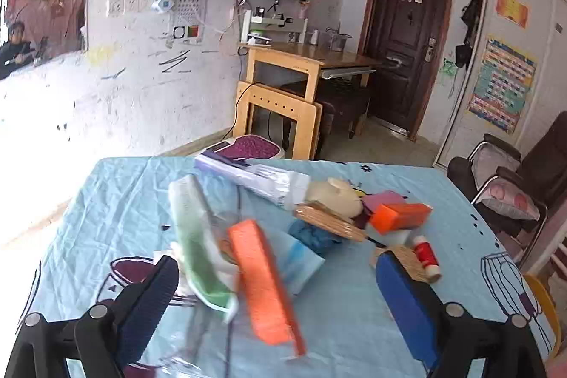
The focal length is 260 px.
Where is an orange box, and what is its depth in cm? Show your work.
Location: (263, 282)
Edge pixels: (244, 297), (283, 284)
Apparent size = √((283 - 244)² + (297 - 284)²) = 41 px
Actual size ≈ 3.0 cm
Depth = focal length · actual size / apparent size = 260 · 3.0 / 41 = 19.0 cm
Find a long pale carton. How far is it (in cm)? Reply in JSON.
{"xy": [252, 180], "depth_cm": 29.7}
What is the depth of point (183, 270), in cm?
18.6
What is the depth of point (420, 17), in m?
1.917
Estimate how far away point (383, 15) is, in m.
2.140
